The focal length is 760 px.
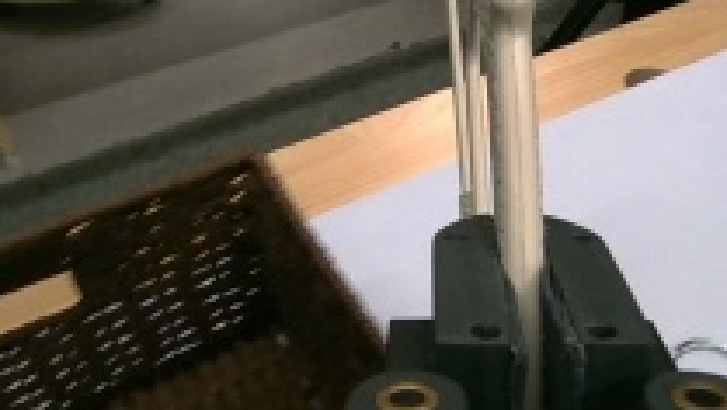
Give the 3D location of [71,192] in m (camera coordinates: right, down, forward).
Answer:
(-0.539, -0.021, 1.463)

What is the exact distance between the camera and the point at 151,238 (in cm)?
35.3

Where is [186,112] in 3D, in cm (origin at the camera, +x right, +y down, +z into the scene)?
(-35.8, -18.7, 159.3)

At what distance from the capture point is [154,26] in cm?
184.1

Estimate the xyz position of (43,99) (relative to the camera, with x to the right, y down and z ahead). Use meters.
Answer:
(-0.660, -0.218, 1.646)

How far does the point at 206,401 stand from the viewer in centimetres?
39.0

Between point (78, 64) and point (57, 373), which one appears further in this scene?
point (78, 64)

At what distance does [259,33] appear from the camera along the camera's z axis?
71.42 inches

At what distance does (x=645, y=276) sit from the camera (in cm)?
44.3

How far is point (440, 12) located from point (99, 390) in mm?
1603

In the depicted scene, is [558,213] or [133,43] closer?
[558,213]

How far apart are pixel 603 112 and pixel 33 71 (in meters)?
1.476

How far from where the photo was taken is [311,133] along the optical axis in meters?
1.529

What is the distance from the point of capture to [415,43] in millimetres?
1765

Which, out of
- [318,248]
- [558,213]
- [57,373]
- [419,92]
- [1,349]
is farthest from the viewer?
[419,92]

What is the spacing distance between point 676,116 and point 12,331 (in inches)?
18.20

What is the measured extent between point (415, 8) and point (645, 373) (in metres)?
1.870

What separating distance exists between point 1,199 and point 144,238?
1224mm

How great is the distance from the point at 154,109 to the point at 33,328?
51.76 inches

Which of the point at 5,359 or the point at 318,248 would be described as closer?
the point at 318,248

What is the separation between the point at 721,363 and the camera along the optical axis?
39.7 centimetres

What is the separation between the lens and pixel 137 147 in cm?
151.9

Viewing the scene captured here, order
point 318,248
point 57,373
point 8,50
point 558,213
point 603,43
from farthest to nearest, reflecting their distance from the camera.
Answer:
1. point 8,50
2. point 603,43
3. point 558,213
4. point 57,373
5. point 318,248
